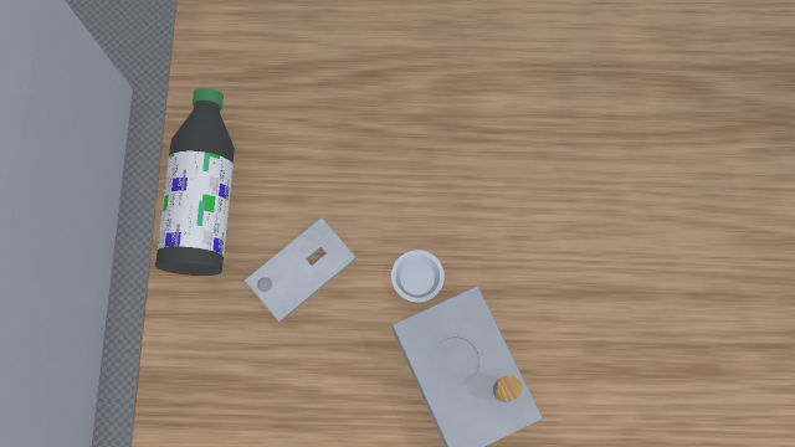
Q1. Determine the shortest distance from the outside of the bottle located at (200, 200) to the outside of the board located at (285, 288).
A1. 2.4 centimeters.

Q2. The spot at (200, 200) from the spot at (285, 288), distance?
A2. 11.8 centimeters.

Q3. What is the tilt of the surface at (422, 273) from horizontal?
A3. 0 deg.

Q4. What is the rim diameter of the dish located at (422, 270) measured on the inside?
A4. 4.4 centimeters.

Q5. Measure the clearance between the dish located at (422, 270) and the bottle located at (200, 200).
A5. 16.4 centimeters.

